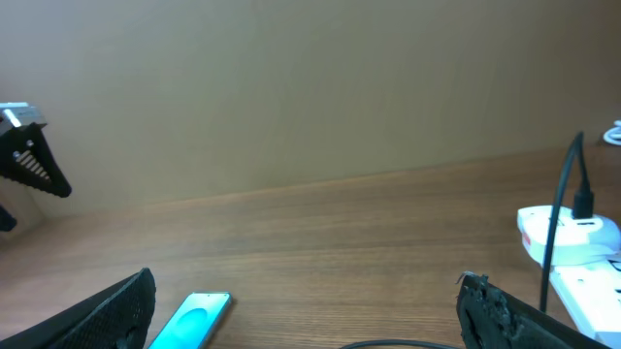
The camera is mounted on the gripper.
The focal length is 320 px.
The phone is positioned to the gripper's left.
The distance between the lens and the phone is 357 mm.
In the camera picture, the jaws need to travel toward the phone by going down.
